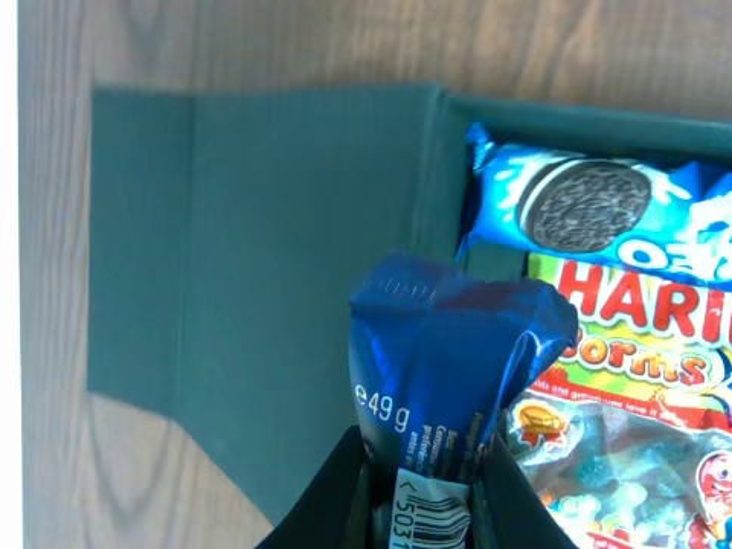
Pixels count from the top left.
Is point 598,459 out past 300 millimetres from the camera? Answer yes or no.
no
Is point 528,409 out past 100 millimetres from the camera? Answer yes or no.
yes
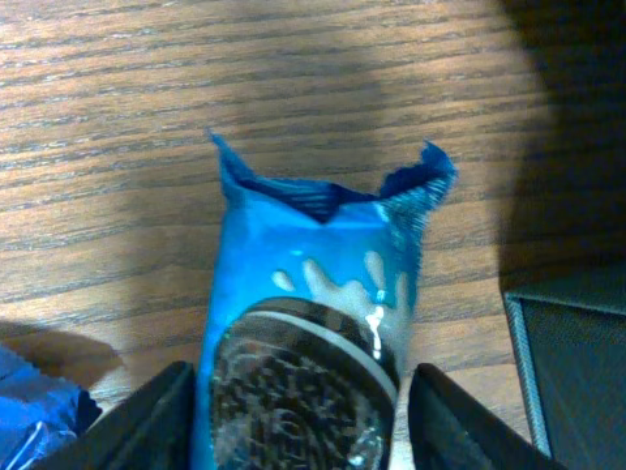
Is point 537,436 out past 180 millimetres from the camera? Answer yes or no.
no
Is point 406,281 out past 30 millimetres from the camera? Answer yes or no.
yes
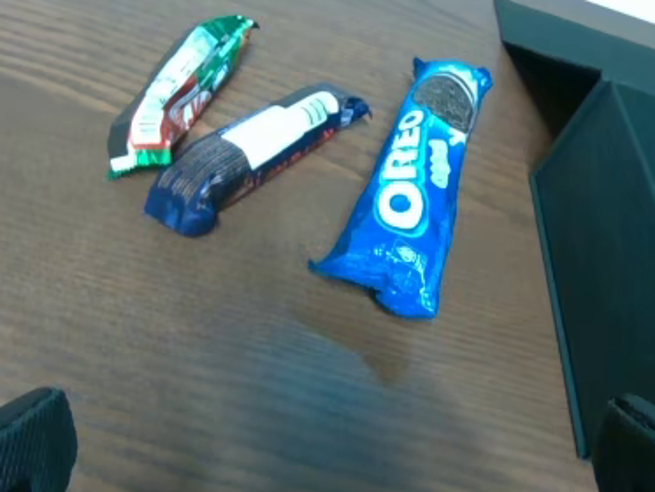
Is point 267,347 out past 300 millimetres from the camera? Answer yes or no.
no
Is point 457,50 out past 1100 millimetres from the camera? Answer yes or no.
no
